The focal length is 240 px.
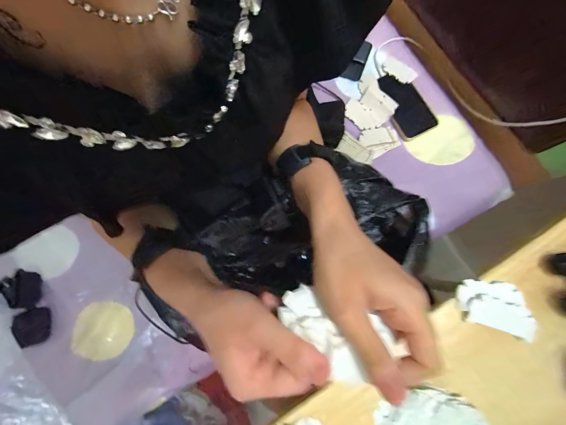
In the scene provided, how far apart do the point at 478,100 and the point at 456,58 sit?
3.46 inches

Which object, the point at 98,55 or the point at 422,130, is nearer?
the point at 98,55

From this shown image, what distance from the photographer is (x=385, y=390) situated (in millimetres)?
138

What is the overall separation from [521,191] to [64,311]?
843mm

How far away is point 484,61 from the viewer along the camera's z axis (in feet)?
1.327

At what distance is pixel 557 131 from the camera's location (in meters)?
0.383

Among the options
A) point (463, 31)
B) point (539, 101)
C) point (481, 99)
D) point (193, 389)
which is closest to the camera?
point (539, 101)

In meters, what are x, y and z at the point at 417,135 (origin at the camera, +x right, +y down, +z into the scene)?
(0.266, -0.154, 0.476)

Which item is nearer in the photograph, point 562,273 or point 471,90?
point 562,273

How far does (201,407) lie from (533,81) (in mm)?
926

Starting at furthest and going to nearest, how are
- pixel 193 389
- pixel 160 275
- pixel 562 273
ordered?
pixel 193 389
pixel 562 273
pixel 160 275

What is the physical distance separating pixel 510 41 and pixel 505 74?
0.052 meters

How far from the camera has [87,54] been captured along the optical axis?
0.135 metres

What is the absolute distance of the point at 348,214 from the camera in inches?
7.55

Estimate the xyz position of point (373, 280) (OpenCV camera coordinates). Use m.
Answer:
(0.058, 0.043, 0.152)

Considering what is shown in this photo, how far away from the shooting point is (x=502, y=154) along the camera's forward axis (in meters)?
0.470

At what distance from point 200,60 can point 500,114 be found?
528mm

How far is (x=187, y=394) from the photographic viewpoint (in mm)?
618

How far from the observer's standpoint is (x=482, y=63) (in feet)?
1.350

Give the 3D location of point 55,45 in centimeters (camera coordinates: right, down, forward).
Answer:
(-11.8, -8.7, 12.4)

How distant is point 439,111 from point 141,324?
699 mm

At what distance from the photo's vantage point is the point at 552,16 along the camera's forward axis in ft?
0.917
